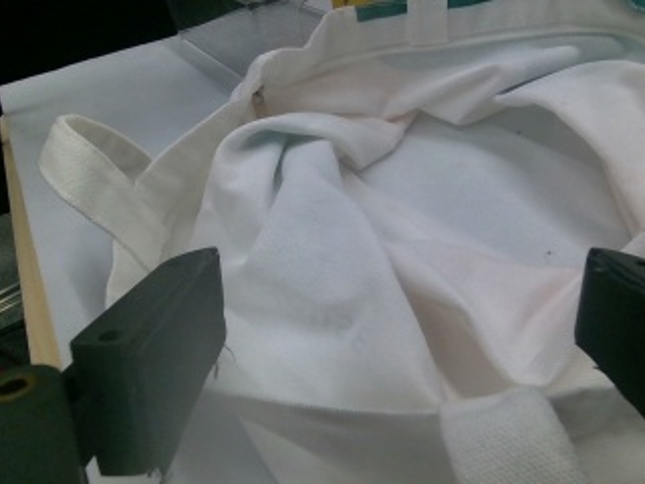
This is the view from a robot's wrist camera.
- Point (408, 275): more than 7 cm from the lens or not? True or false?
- true
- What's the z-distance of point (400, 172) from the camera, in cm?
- Its depth is about 25.7 cm.
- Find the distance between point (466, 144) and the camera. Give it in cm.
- The depth is 26.6 cm.
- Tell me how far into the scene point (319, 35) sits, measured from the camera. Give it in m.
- The depth is 0.253 m.
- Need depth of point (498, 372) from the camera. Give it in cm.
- Around 13.4 cm.
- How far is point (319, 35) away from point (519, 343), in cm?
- Around 20.1 cm.
